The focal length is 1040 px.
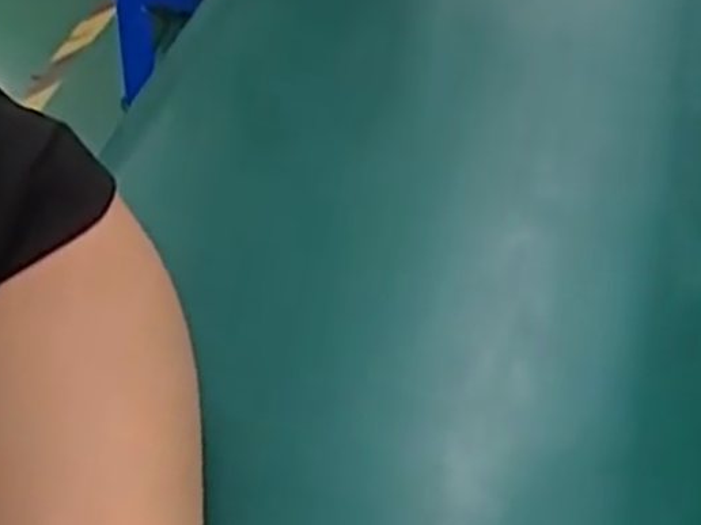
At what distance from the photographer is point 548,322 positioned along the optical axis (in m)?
0.398

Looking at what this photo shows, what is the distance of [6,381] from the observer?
30.7 centimetres

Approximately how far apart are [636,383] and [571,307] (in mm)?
42

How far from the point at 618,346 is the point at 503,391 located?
0.047m

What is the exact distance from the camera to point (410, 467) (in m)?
0.359

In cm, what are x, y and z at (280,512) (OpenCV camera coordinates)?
(-2.2, 8.1, 34.5)

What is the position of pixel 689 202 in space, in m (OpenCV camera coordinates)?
(0.145, -0.025, 0.432)

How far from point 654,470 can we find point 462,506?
0.066m

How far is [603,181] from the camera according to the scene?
0.454 m

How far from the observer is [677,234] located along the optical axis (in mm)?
418

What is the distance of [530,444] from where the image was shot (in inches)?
14.18

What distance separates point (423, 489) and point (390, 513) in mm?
14

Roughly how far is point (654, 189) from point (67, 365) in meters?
0.259

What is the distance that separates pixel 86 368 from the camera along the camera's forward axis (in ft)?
1.000

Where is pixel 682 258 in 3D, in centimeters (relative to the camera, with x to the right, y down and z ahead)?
(13.5, -0.2, 41.1)

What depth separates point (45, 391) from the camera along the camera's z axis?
0.302 metres

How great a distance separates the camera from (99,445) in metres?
0.296
